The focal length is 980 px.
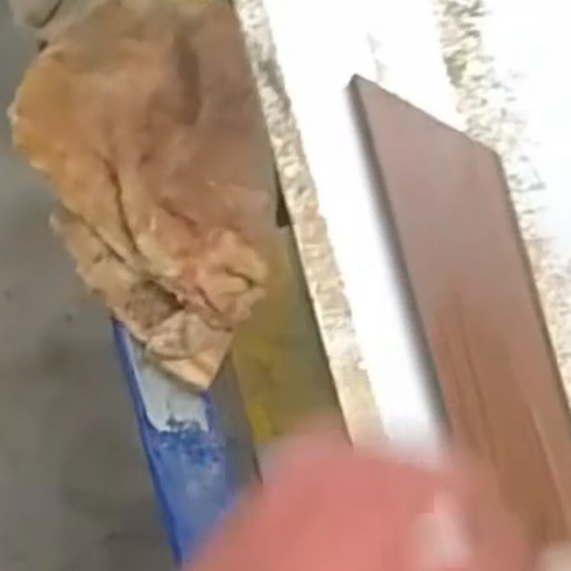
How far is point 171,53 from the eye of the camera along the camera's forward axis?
507 mm

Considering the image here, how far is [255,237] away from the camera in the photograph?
0.485 m

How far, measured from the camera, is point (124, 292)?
1.602 feet

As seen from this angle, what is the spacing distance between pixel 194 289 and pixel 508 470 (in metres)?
0.171

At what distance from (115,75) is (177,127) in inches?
1.65

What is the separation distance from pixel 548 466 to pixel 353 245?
138 mm

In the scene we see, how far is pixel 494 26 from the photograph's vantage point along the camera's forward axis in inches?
19.73

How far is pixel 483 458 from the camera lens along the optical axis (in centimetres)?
46.9

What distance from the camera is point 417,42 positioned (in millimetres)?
497

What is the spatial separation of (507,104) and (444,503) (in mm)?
195

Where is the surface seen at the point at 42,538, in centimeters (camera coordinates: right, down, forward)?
(-31.2, 32.7, 122.7)

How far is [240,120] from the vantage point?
1.574 ft

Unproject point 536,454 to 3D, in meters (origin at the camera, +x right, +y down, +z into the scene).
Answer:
(0.116, 0.079, 0.470)

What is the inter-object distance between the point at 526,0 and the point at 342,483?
282 millimetres

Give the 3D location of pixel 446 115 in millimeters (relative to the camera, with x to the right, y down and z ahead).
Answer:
(77, -82, 495)

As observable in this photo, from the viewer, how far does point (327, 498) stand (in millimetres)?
334

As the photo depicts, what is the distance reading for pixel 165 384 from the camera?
0.492 m

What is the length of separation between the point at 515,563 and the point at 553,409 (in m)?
0.074
